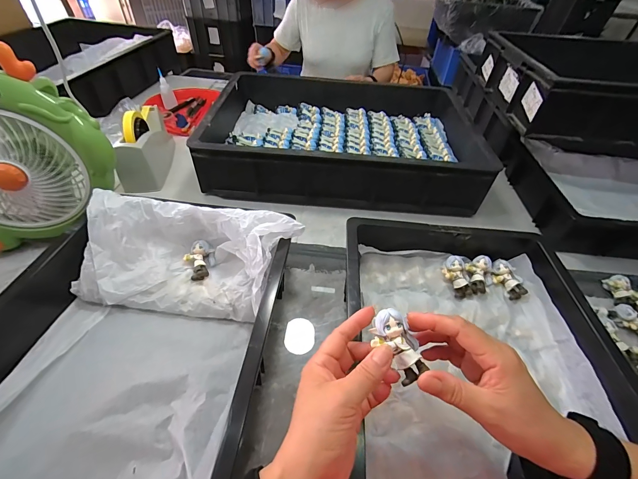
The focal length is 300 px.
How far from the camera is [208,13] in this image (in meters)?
1.98

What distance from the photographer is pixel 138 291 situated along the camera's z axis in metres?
0.42

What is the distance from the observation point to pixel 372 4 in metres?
0.99

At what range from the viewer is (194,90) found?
0.93 m

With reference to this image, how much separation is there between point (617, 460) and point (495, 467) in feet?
0.36

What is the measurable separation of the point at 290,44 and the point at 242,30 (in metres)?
1.14

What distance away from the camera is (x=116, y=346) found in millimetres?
374

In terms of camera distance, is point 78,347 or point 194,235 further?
point 194,235

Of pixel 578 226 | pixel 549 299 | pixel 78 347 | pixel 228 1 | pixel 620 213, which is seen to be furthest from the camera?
pixel 228 1

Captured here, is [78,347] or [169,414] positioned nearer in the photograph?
[169,414]

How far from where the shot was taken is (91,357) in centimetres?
36.1

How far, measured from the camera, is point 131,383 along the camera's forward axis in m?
0.33

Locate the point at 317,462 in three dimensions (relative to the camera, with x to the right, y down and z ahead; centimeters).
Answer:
(-0.1, 14.6, 19.9)

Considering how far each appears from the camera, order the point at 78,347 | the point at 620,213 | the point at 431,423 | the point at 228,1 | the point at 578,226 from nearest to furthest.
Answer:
the point at 431,423
the point at 78,347
the point at 578,226
the point at 620,213
the point at 228,1

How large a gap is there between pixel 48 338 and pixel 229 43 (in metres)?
2.26

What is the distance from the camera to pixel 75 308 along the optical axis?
1.379ft

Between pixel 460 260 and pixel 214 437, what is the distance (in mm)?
400

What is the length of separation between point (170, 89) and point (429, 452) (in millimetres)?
1022

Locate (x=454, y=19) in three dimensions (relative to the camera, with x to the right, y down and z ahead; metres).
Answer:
(0.724, -1.172, 1.621)

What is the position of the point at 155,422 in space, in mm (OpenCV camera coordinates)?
(-169, 190, 316)

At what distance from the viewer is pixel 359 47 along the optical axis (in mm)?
1090

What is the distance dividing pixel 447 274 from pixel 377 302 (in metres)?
0.12

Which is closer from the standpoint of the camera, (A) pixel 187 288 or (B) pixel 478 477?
(B) pixel 478 477
